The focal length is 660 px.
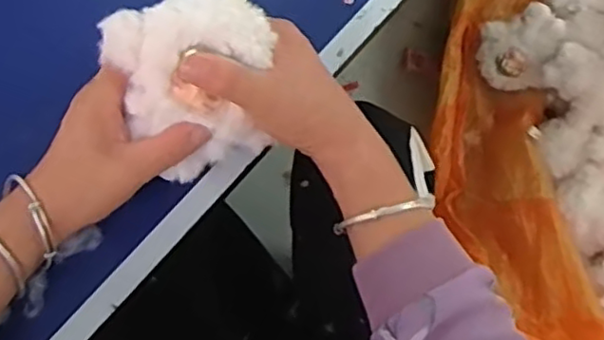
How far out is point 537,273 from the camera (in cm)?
91.9

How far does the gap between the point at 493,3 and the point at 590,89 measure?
204mm

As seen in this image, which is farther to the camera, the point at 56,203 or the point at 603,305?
the point at 603,305

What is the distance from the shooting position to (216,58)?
0.377 metres

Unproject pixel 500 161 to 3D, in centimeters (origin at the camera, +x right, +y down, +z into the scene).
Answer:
(27.9, -1.4, 94.3)

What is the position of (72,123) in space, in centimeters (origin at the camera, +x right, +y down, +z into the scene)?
(-14.6, -3.0, 40.8)

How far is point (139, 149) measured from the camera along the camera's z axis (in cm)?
41.1

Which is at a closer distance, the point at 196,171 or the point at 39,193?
the point at 39,193

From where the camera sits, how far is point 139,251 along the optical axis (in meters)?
0.456

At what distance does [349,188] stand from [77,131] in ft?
0.578

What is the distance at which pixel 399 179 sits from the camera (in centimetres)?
42.8

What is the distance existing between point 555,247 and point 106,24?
2.322 ft

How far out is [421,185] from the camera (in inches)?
24.69

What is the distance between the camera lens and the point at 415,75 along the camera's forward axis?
1103mm

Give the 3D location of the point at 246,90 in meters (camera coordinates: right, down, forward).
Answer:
(-0.034, -0.048, 0.390)

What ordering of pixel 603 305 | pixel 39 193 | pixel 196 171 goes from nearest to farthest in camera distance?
pixel 39 193 < pixel 196 171 < pixel 603 305

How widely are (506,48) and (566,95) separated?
0.105 metres

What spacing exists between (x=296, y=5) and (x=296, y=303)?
279mm

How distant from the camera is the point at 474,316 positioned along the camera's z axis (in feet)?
1.346

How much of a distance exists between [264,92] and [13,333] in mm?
231

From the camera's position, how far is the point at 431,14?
1.067m

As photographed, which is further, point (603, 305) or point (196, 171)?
point (603, 305)

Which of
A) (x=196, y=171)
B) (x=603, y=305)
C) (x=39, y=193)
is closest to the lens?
(x=39, y=193)
